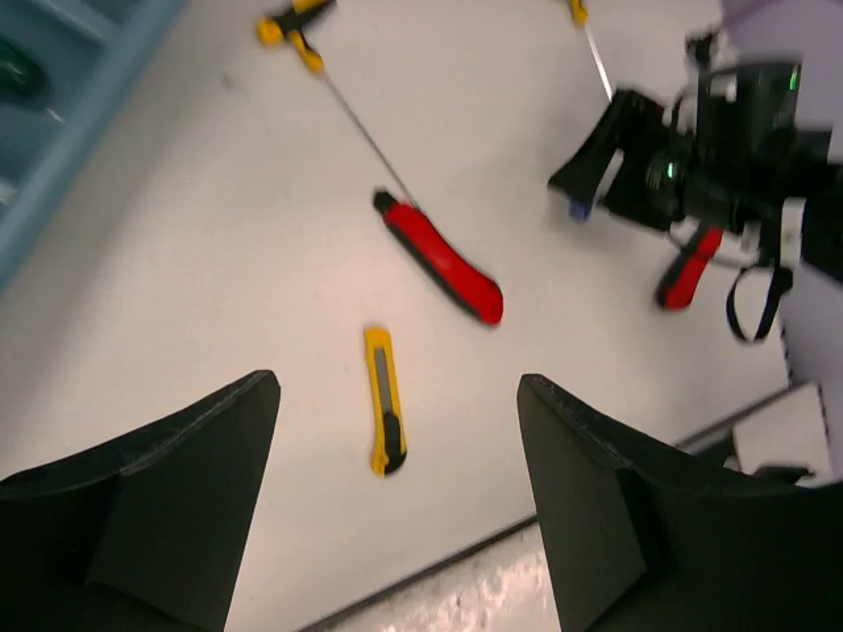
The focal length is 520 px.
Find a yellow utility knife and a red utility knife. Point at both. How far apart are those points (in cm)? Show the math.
Yellow utility knife: at (390, 441), depth ≈ 43.7 cm
Red utility knife: at (476, 292), depth ≈ 46.0 cm
Offset in the image plane ≈ 14.8 cm
Depth offset = 46.0 − 43.7 = 2.3 cm
Total distance = √(offset in the image plane² + depth offset²) = √(14.8² + 2.3²) = 15.0 cm
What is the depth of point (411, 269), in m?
0.457
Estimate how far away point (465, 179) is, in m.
0.482
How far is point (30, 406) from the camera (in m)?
0.342
